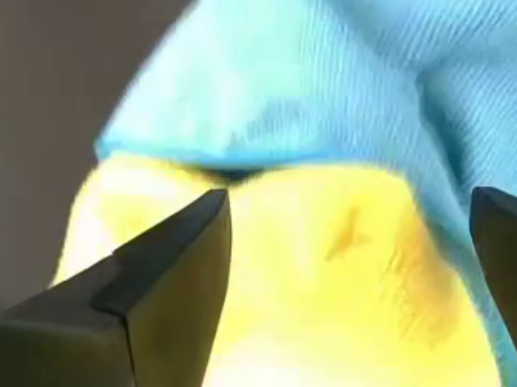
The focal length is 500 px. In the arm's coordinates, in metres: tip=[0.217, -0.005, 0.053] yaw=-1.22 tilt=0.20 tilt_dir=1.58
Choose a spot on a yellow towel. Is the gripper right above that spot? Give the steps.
Yellow towel: at (349, 327)
Spot straight below the gripper: (354, 199)
Gap right in the picture ≈ 0.000 m
Gap up in the picture ≈ -0.029 m
Picture right, in the arm's axes = (cos(yaw), sin(yaw)) = (cos(-1.22), sin(-1.22)) = (0.344, -0.939)
Picture up, in the arm's axes = (-sin(yaw), cos(yaw)) = (0.939, 0.344)
Move = gap right · picture right + gap up · picture up = 0.000 · (0.344, -0.939) + (-0.029) · (0.939, 0.344) = (-0.027, -0.010) m
Target = tip + move = (0.217, -0.005) + (-0.027, -0.010) = (0.190, -0.015) m
Distance to move = √((-0.027)² + (-0.010)²) = 0.029 m
Lined up (within 0.02 m)? 0.029 ≥ 0.02, so no
